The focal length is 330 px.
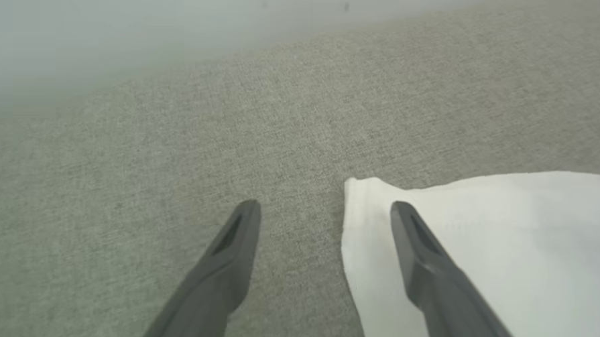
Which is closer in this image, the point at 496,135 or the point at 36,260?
the point at 36,260

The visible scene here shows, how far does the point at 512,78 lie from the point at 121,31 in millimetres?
308

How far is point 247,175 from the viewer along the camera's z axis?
0.434ft

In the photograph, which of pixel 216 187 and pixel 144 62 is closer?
pixel 216 187

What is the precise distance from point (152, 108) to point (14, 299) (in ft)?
0.309

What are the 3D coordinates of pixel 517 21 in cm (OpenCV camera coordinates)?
(14.2, -9.7, 21.1)

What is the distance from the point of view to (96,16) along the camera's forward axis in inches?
11.13

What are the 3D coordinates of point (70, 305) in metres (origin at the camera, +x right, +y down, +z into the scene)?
(-0.076, 0.045, 0.103)

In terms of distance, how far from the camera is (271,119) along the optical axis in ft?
0.500

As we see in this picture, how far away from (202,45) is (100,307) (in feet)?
0.950

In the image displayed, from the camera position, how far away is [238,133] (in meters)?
0.147

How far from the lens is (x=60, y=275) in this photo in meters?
0.108

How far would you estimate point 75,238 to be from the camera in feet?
0.382

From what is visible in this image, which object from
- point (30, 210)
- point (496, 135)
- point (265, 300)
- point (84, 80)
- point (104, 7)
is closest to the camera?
point (265, 300)

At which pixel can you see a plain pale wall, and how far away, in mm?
(152, 6), 294 mm

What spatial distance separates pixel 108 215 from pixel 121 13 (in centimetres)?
23.8

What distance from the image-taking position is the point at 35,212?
0.404 ft

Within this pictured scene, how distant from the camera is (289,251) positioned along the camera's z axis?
0.113 meters
